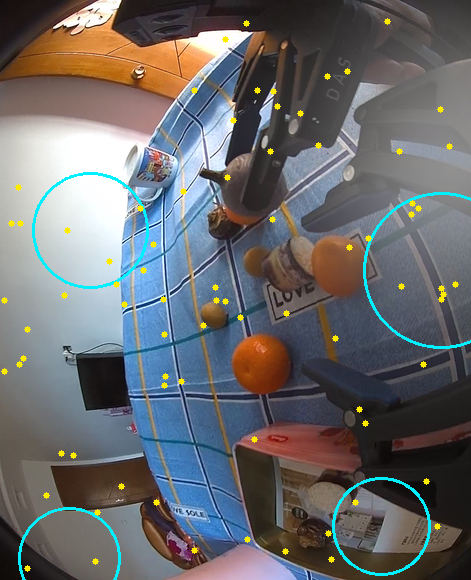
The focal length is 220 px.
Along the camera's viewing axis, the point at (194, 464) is 255 mm out.
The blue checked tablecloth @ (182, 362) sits 292 mm from the camera.
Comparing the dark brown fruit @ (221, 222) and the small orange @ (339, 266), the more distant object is the dark brown fruit.
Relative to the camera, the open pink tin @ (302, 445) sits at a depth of 113 mm.
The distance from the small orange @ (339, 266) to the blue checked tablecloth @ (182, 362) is 254 mm.
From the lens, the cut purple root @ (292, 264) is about 134 mm away.
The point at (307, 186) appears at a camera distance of 160 mm.
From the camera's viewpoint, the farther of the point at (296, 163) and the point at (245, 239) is the point at (245, 239).
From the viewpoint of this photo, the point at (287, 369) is 153 mm away.
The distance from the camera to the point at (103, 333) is 1321 mm.
